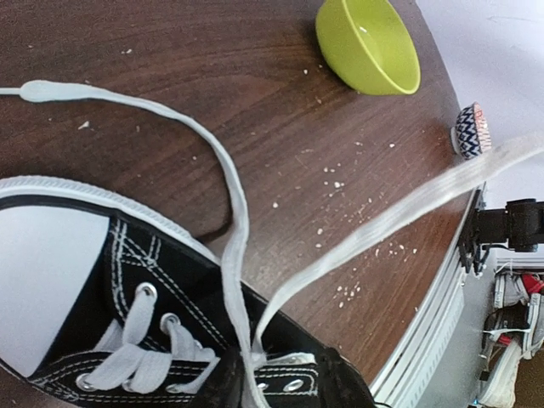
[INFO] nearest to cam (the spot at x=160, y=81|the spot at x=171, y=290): spot at x=171, y=290
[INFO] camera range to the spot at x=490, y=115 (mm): 486
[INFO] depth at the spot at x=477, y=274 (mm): 451
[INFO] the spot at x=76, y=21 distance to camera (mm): 102
